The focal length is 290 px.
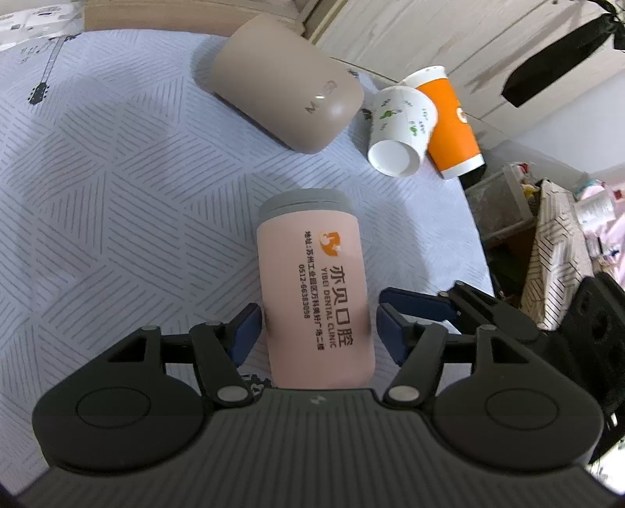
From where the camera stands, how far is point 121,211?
15.0 centimetres

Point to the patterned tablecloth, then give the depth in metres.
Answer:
(98,203), 0.143 metres

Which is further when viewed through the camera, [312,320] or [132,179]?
[132,179]

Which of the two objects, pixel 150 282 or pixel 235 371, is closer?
pixel 235 371

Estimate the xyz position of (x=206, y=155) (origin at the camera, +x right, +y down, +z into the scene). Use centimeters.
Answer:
(-7.8, -6.1, 19.1)

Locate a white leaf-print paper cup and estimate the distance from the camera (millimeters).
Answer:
(402, 129), 243 millimeters

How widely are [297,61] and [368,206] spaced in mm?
140

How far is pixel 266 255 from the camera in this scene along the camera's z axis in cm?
14.7

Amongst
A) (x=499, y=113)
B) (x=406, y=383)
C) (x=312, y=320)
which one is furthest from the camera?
(x=499, y=113)

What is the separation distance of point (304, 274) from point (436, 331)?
0.068 m

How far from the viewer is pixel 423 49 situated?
21.04 inches

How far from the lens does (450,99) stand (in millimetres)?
295

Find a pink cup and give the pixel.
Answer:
(313, 297)

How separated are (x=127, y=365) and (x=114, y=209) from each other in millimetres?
124

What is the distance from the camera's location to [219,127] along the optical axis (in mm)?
203

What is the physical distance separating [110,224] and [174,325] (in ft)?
0.236

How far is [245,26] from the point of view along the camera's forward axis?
0.507 ft

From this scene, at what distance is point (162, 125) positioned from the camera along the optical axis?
7.06 inches

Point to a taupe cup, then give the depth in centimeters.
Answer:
(289, 94), 17.5 centimeters

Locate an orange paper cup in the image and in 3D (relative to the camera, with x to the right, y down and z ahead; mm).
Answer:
(453, 125), at (164, -137, 300)

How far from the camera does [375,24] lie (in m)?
0.456

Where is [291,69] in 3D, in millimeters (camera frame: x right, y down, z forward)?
(-15, -112, 168)
